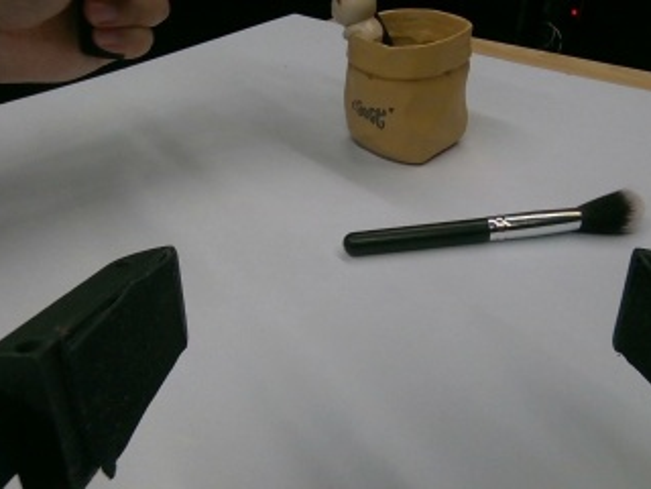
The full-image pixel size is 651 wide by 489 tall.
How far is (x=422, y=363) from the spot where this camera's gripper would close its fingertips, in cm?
8.1

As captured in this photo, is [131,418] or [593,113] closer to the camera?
[131,418]

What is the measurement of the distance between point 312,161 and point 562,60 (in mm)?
322

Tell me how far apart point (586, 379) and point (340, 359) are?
3.78 inches

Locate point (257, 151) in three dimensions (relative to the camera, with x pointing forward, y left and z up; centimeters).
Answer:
(33.0, 4.9, 6.8)

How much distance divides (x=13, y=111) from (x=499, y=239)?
461mm

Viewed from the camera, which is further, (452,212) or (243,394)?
(452,212)

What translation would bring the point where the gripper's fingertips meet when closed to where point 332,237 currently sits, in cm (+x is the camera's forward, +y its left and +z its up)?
(13.4, 1.3, 1.0)

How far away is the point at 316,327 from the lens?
19.9 centimetres

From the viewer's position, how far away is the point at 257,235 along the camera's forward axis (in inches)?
10.05

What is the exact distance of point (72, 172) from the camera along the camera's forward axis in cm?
34.1

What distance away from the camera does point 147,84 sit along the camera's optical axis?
1.511 ft

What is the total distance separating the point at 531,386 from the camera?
162 mm

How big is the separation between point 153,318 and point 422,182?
0.222 meters

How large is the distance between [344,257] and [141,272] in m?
0.158

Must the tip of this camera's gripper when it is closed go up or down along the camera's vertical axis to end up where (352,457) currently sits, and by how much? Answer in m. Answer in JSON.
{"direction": "down", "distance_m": 0.068}

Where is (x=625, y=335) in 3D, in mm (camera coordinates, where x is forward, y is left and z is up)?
(82, -59, -18)

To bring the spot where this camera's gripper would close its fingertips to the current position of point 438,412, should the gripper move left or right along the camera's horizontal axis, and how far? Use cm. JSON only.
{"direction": "right", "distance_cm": 2.4}

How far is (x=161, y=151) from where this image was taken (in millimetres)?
349

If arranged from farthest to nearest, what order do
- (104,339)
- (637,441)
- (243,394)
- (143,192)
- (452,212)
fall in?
(143,192), (452,212), (243,394), (637,441), (104,339)

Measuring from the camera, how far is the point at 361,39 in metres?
0.260

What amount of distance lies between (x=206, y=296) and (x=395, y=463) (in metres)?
0.122

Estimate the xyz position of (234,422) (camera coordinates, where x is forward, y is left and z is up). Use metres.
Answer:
(0.171, 0.034, -0.068)

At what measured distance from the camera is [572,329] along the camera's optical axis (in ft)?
0.585

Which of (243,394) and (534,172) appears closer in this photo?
(243,394)

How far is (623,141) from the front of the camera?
279 millimetres

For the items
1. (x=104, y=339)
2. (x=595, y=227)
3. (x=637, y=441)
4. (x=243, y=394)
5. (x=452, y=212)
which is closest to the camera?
(x=104, y=339)
